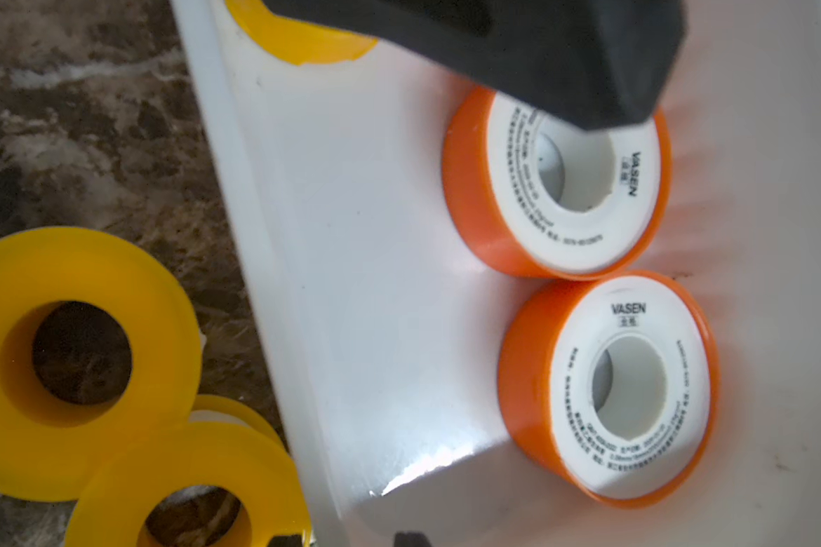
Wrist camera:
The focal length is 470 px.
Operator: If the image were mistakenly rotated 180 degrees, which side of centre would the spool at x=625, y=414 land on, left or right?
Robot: left
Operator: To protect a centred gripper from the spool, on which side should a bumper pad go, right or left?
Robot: right
